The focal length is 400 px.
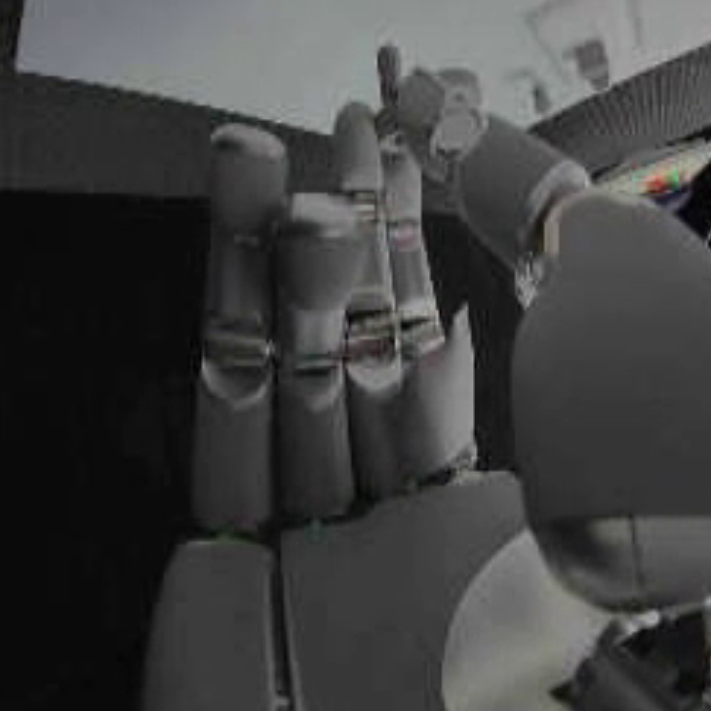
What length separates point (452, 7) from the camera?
159 mm

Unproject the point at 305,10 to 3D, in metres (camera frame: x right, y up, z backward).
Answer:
(-0.030, 0.118, -0.148)

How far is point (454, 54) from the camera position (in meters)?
0.200

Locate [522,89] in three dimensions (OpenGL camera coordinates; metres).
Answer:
(0.123, 0.164, -0.252)

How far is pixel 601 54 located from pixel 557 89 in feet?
0.260

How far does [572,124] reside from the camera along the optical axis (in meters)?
0.347

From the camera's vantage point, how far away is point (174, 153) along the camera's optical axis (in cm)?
25.2

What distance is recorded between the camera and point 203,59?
0.546ft

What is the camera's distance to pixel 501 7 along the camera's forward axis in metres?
0.161

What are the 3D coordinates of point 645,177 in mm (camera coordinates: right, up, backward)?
(1043, 500, -1089)

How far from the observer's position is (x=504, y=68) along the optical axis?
221mm

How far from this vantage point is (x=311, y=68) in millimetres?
193

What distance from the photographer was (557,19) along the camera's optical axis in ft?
0.561

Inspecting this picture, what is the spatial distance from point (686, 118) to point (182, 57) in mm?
623

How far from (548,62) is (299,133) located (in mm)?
186

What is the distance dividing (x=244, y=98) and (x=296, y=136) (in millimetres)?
67
